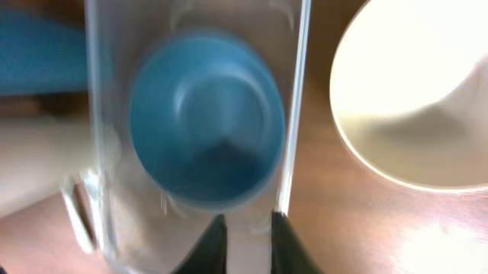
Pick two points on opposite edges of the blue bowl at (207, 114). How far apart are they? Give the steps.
Real size ≈ 17.2 cm
Opposite edges: (130, 120), (284, 120)
Size in pixels = 284 - 130 = 154 px
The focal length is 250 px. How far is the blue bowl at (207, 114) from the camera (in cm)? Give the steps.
Depth = focal length · real size / size in pixels = 250 · 17.2 / 154 = 27.9 cm
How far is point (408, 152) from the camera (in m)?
0.25
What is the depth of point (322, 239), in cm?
29.5
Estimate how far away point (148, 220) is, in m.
0.36
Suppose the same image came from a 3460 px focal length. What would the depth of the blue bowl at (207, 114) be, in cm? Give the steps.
Depth = focal length · real size / size in pixels = 3460 · 17.2 / 154 = 386.4 cm
